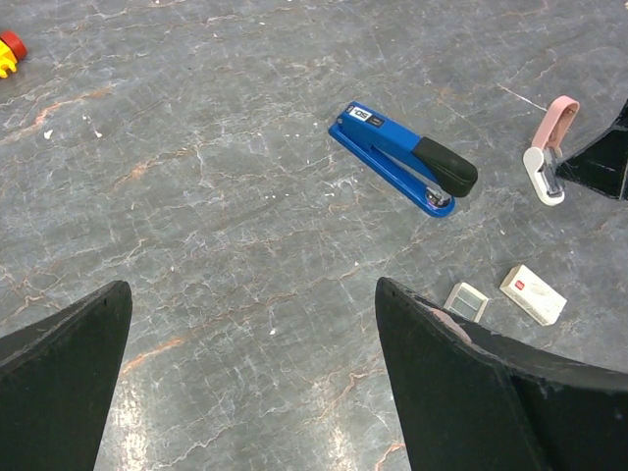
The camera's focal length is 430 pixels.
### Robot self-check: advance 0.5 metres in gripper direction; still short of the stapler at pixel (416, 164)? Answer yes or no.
no

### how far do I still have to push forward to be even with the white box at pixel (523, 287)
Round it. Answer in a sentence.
Looking down the gripper's axis, the fingertips are behind the white box at pixel (523, 287) by 5 inches.

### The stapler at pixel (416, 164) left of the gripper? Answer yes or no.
no

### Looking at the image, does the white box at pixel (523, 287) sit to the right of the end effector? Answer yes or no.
yes

